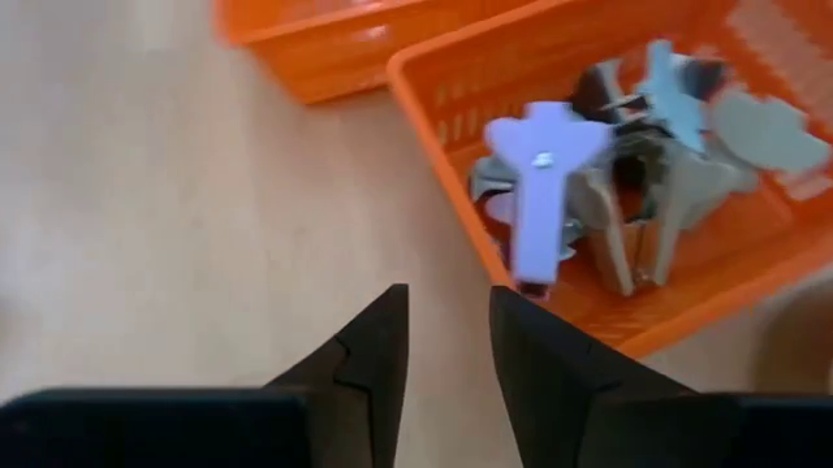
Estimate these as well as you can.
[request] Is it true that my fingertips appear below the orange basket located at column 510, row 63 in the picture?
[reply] yes
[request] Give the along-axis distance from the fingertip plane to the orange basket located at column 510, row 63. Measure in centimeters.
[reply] 7.5
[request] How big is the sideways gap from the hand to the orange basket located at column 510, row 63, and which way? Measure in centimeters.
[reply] right by 2.6
